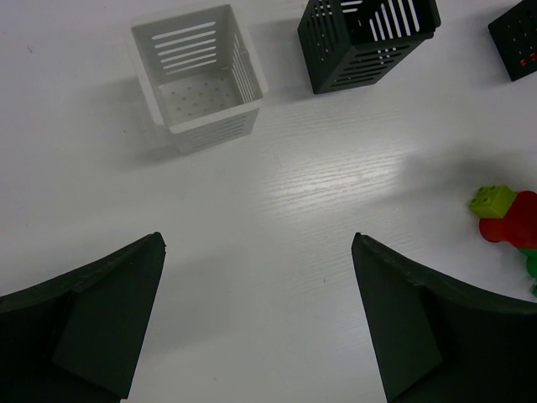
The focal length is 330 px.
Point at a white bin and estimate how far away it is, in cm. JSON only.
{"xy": [193, 54], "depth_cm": 28.9}
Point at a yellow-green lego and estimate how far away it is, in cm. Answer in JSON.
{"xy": [492, 201], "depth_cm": 34.8}
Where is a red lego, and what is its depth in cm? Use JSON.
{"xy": [515, 228], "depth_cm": 34.3}
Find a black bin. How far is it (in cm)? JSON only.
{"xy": [334, 42], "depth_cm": 27.4}
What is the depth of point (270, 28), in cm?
35.1
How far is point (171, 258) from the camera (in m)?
0.324
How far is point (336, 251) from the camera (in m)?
0.349
